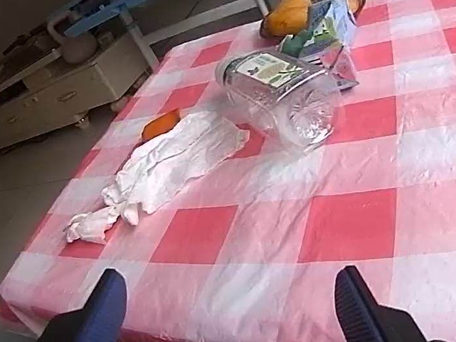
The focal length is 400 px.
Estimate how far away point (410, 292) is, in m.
0.176
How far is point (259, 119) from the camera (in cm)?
31.4
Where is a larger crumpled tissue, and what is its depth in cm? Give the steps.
Location: (176, 162)
Edges: (67, 240), (228, 119)
Size in pixels = sqrt((228 - 67)**2 + (240 - 119)**2) = 201 px
Actual size ~ 19.1 cm
Depth = focal length * actual size / size in pixels = 400 * 19.1 / 201 = 38.0 cm
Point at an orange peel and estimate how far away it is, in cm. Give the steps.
Location: (162, 125)
Edges: (140, 135), (180, 115)
Size in pixels = sqrt((180 - 140)**2 + (135 - 115)**2) = 45 px
Actual size ~ 4.8 cm
Depth = focal length * actual size / size in pixels = 400 * 4.8 / 45 = 42.7 cm
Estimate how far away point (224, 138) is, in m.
0.369
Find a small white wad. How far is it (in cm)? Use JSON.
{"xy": [88, 227], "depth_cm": 32.2}
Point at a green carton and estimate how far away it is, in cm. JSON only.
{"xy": [321, 32], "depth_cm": 32.1}
